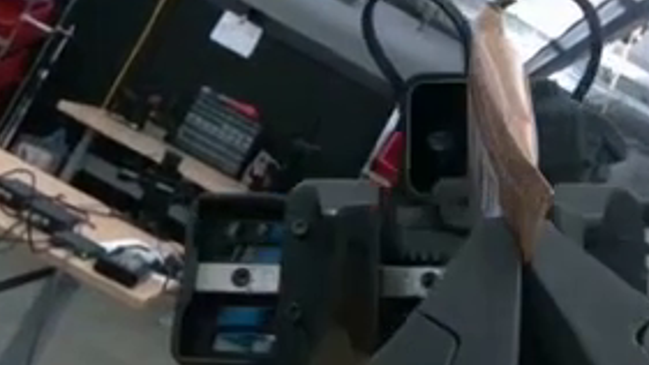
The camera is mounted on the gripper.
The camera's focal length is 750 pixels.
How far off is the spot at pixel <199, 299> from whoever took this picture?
about 0.26 m
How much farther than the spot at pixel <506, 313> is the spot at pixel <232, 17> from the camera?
about 4.56 m
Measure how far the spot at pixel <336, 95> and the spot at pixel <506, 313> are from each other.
about 4.52 m
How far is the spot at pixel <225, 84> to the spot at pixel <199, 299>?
about 4.40 m
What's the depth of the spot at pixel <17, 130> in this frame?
about 4.52 m
